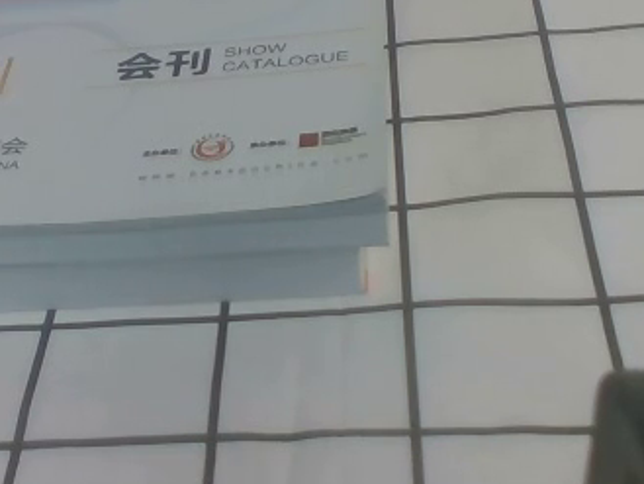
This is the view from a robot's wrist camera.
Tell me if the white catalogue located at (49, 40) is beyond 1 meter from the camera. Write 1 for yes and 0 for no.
0

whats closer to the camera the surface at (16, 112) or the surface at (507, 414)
the surface at (507, 414)

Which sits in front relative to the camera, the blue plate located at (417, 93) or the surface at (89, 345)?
There isn't a blue plate in this view.

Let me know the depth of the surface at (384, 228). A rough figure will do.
0.32 meters

